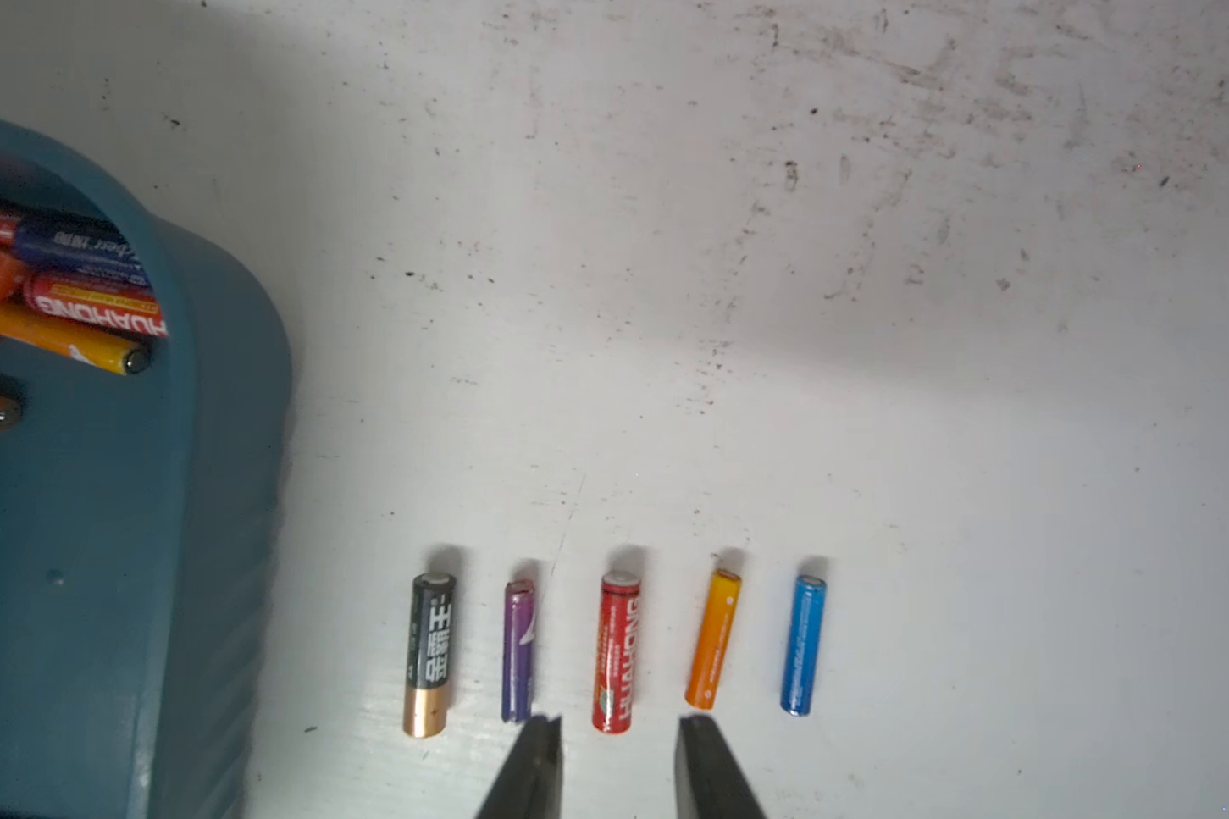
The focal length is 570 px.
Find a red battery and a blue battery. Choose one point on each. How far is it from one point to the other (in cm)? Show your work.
Red battery: at (617, 604), depth ≈ 18.3 cm
Blue battery: at (810, 586), depth ≈ 18.9 cm
Difference in the image plane ≈ 6.4 cm
Depth difference = 18.9 - 18.3 = 0.6 cm
Distance = √(difference in the image plane² + depth difference²) = √(6.4² + 0.6²) = 6.4 cm
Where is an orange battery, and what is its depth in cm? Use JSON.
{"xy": [58, 335], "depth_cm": 17.3}
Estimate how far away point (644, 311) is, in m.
0.188
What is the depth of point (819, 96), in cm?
18.5
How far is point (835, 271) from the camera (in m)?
0.189
